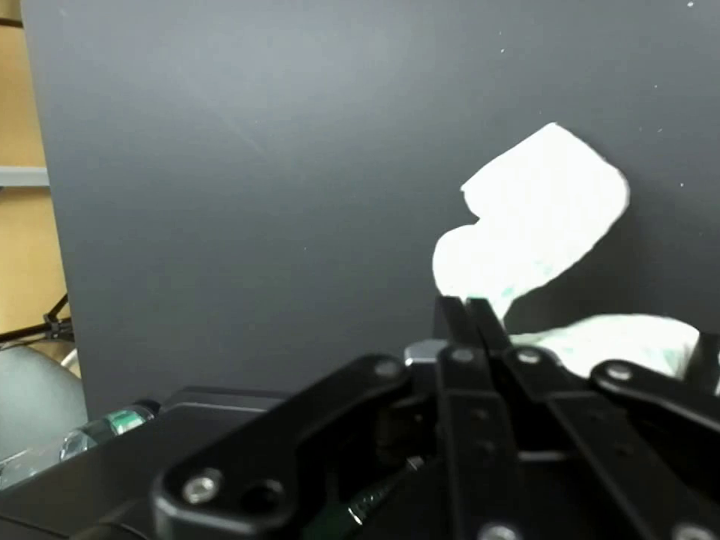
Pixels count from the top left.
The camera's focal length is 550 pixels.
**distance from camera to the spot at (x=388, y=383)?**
11.9 cm.

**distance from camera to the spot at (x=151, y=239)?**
61.2 cm.

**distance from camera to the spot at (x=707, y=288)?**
37.3 cm.

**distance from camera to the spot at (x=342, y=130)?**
48.1 cm.

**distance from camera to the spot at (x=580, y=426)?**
9.5 cm.

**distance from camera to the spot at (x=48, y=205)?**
135.3 cm.

